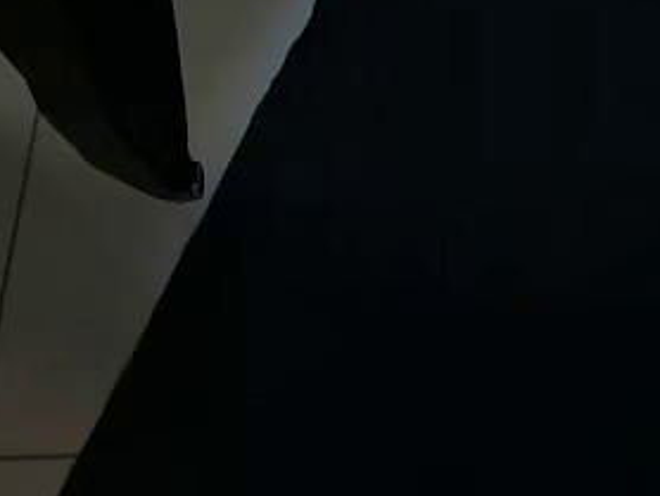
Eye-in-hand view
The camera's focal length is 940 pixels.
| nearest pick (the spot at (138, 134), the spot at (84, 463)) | The spot at (138, 134) |
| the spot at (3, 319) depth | 0.758m |
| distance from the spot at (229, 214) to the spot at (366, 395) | 0.193m |
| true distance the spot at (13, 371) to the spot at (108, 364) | 0.076m |
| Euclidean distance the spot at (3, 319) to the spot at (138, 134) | 0.705m |
